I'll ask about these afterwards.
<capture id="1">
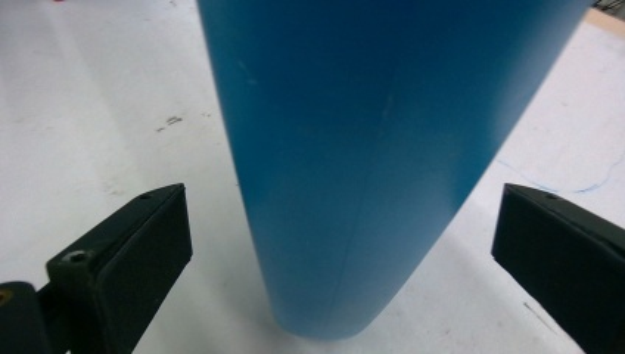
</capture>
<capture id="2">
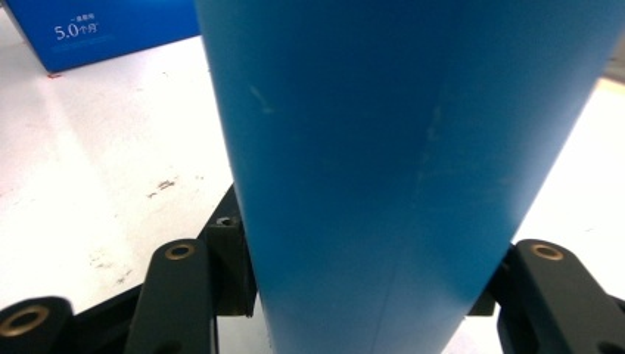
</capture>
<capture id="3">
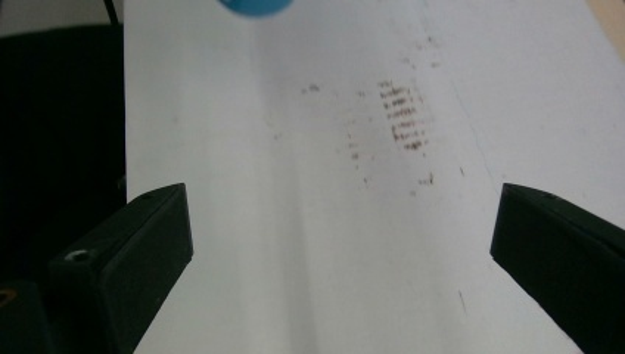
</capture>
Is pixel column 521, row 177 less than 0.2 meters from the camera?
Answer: No.
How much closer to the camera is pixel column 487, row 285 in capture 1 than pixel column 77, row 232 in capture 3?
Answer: 0.181 meters.
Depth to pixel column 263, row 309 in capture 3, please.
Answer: Approx. 0.227 meters.
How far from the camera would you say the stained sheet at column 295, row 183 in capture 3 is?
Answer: Approx. 0.261 meters.
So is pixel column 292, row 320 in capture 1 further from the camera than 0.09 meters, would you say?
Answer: Yes.
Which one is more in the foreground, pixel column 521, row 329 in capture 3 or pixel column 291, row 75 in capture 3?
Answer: Pixel column 521, row 329 in capture 3.
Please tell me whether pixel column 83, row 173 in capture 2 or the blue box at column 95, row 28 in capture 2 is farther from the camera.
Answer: The blue box at column 95, row 28 in capture 2.
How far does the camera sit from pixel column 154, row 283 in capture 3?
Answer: Approx. 0.074 meters.
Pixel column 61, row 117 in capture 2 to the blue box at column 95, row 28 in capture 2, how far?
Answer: Approx. 0.097 meters.
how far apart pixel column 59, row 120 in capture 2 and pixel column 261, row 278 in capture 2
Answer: Approx. 0.249 meters.
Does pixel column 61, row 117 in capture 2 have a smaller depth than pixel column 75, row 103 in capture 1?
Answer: No.
